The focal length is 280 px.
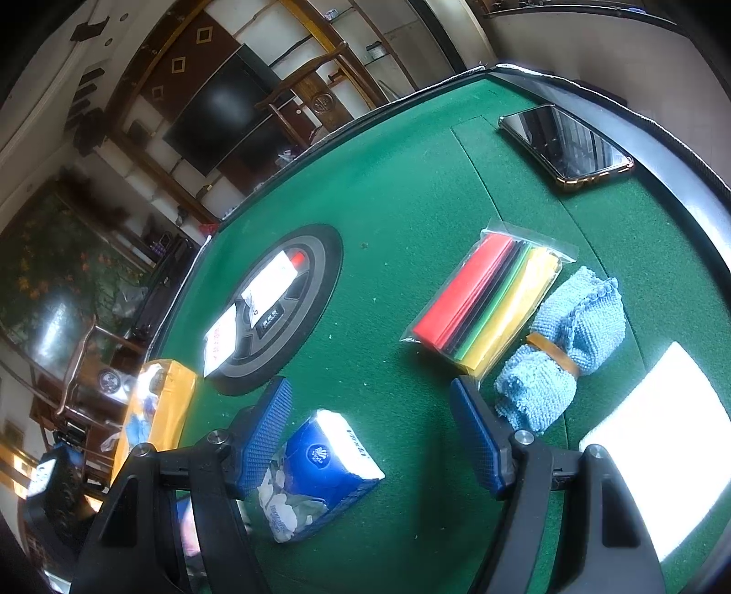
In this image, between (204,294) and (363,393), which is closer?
(363,393)

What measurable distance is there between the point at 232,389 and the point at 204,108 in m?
2.706

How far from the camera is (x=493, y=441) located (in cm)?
7.2

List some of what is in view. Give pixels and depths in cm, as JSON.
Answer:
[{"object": "phone", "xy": [566, 146], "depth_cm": 17.4}, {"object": "banded light-blue towel", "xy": [564, 344], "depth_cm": 8.9}]

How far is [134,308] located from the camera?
4.969ft

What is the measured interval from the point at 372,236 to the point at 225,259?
0.402 meters

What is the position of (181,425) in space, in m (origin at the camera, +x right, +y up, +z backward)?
(-0.243, -0.153, -0.289)

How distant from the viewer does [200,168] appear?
7.369 feet

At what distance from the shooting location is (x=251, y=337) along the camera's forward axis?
294 mm

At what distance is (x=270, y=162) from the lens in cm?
236.2

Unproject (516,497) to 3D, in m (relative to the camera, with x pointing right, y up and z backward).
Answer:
(0.036, -0.046, -0.050)

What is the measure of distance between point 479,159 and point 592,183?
0.127 m

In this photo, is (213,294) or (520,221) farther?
(213,294)

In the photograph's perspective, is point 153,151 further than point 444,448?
Yes

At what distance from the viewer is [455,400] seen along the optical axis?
4.27 inches

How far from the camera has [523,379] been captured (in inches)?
3.52

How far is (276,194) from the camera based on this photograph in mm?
581

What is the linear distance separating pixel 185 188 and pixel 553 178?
3394mm
